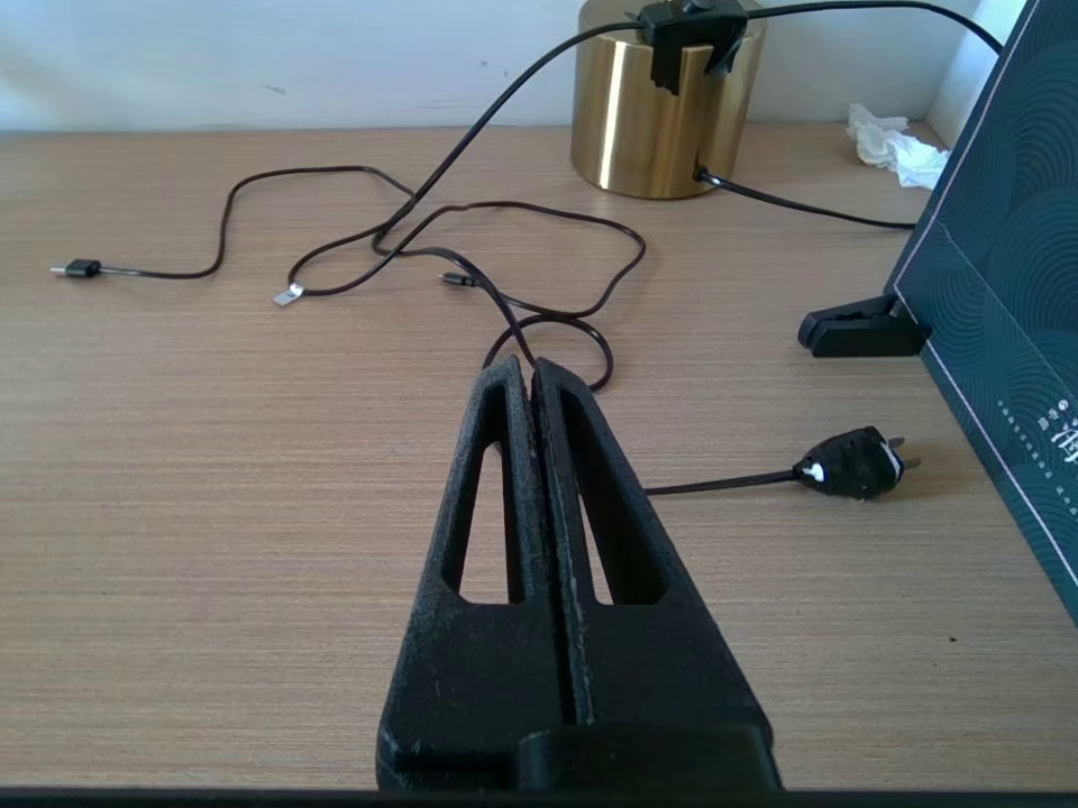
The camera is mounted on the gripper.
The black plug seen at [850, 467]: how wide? 3.2 centimeters
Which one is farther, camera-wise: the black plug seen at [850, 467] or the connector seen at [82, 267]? the connector
